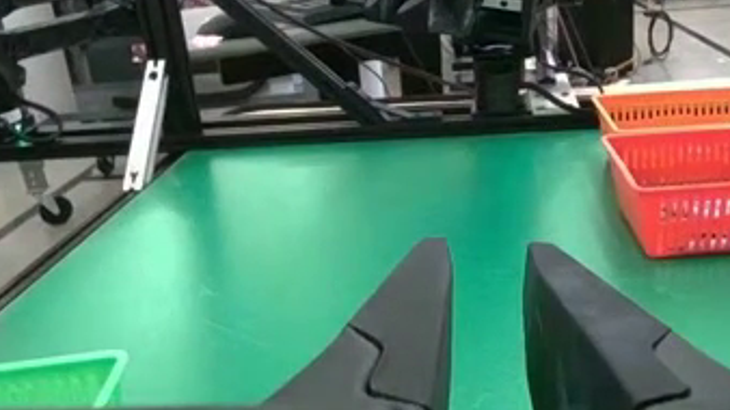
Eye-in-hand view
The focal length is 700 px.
Question: Judging by depth only, is point (335, 33) nearer to the viewer than point (37, 305)?
Answer: no

Question: distance from camera to point (398, 48) in cm?
Answer: 110.5 centimetres or so.

Question: How far away does point (465, 303) sit from the point where this was shot in cm?
Answer: Roughly 44.5 centimetres.

Question: How far back from the lens is point (1, 387) in cm?
Answer: It's 34.6 centimetres away.

Question: Which lies at the greater depth: point (398, 383) or point (437, 124)?
Answer: Point (437, 124) is farther.

